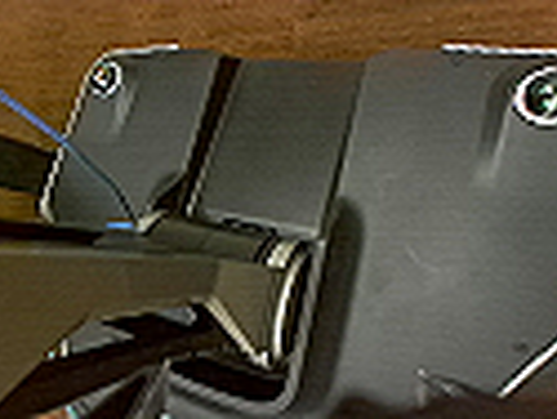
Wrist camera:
(1) Can you tell me whether the point at (x=46, y=390) or the point at (x=91, y=144) is closer to the camera? Reply in plain English.
Solution: The point at (x=46, y=390), by the look of it.
(2) If you measured from the camera, how much farther would the point at (x=278, y=193) be than the point at (x=37, y=390)? Reply in plain English.
Solution: 311 mm.
(3) Find out if the point at (x=153, y=73) is farther than 1100 mm from the camera
True or false?
Solution: False
(4) Depth comparison between the point at (x=109, y=274) and the point at (x=256, y=104): which is farther? Reply in plain English.
Solution: The point at (x=256, y=104), I'd say.
